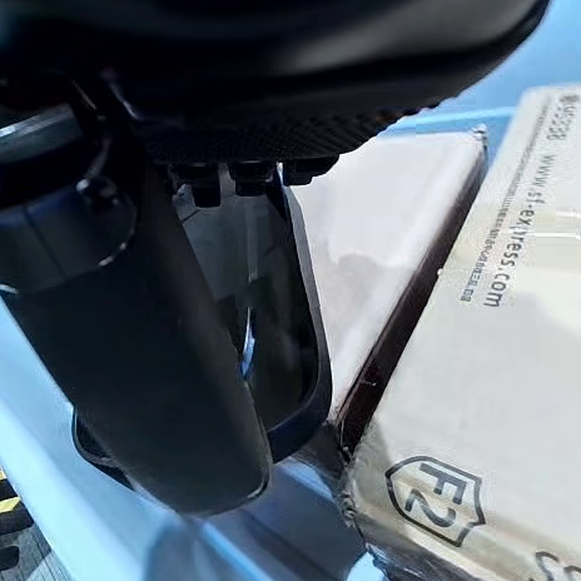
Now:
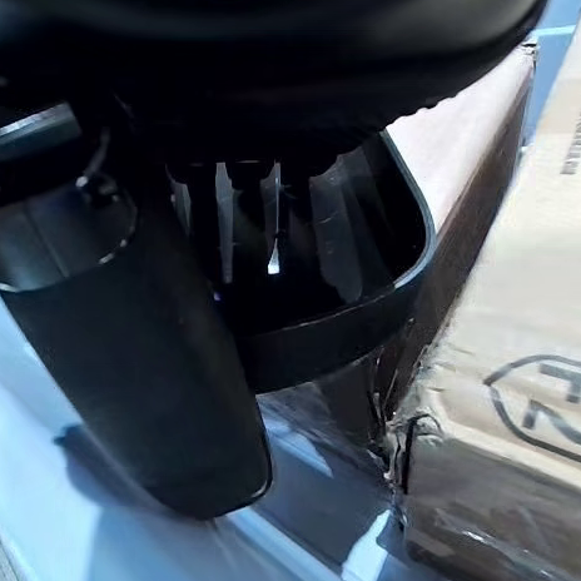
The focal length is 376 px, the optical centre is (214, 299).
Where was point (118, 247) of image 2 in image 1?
on the gripper
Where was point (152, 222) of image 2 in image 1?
on the gripper
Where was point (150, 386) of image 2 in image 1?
on the gripper
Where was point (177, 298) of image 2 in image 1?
on the gripper
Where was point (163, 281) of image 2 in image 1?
on the gripper
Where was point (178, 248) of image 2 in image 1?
on the gripper
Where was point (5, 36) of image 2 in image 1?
on the gripper
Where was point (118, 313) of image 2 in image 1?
on the gripper
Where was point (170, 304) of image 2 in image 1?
on the gripper
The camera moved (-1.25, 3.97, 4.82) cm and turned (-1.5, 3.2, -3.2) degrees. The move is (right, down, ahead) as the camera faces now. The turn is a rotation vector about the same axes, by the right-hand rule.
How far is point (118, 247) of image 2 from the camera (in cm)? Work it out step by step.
Match in image 1: it moves with the camera, so can't triangulate
Depth ≈ 5.8 cm
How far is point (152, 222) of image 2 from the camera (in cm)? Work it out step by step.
Match in image 1: it moves with the camera, so can't triangulate
Depth ≈ 6.1 cm
